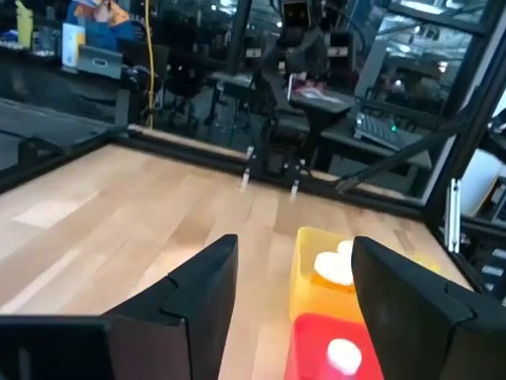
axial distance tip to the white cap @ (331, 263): 23.5 centimetres
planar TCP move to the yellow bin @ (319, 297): right 4.3 centimetres, down 15.7 centimetres
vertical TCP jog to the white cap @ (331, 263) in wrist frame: down 14.7 centimetres
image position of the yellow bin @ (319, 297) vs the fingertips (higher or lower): lower
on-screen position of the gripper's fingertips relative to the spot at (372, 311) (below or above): above
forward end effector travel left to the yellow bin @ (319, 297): 18.8 centimetres
